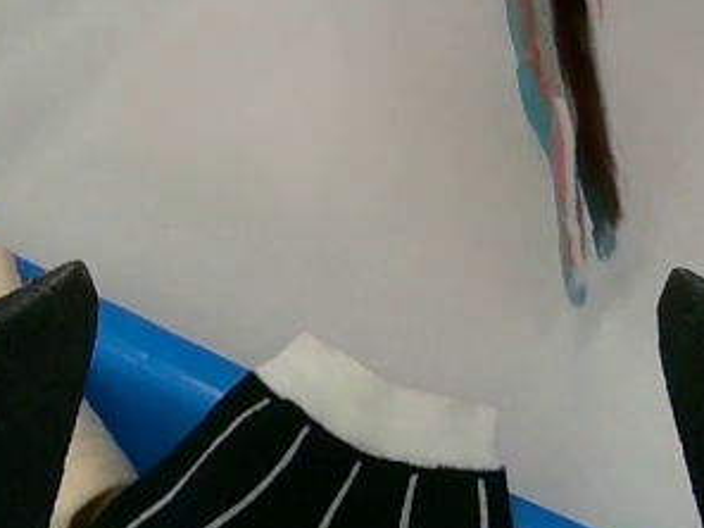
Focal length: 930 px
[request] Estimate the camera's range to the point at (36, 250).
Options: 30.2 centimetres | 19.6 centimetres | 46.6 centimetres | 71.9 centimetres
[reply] 46.6 centimetres
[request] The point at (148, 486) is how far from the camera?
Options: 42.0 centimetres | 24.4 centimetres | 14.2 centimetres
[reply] 24.4 centimetres
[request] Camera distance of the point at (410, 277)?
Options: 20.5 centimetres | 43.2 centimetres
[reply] 43.2 centimetres
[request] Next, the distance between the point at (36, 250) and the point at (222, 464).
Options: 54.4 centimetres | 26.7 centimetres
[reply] 26.7 centimetres
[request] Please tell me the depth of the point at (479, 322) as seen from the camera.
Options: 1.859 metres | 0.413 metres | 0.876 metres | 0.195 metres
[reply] 0.413 metres
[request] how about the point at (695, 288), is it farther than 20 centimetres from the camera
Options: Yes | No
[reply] No
